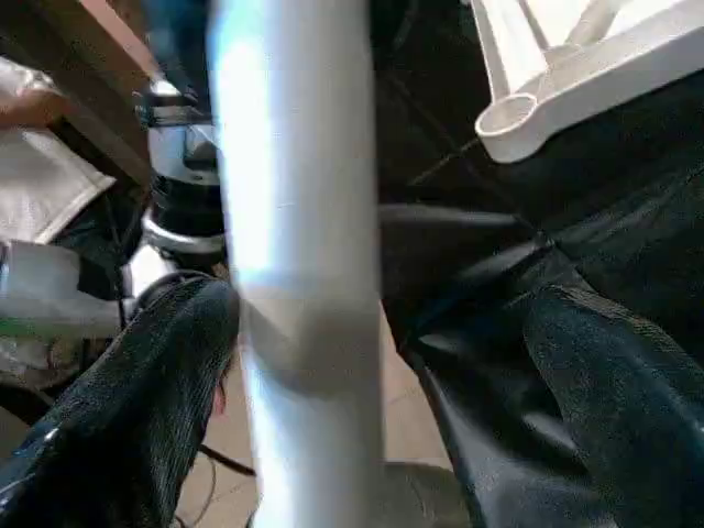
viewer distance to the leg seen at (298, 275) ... 0.102 meters
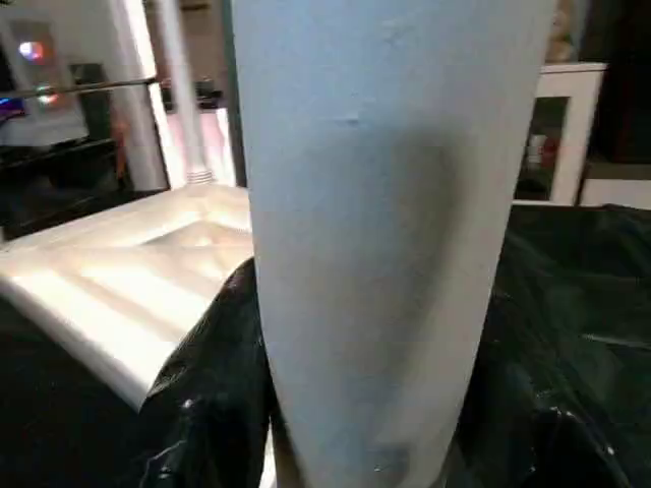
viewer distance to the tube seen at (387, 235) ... 0.051 meters
